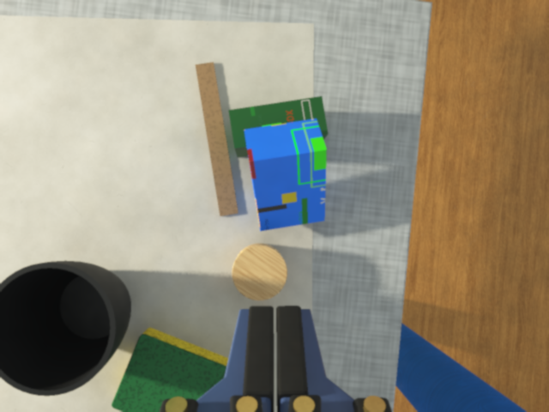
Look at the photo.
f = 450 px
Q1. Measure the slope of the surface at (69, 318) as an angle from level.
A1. 1°

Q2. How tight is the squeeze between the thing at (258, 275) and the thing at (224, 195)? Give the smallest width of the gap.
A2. 0.030 m

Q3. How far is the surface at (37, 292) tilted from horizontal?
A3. 79°

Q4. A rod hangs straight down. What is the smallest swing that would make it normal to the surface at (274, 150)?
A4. 39°

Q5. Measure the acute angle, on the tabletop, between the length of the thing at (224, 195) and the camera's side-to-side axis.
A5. 81°

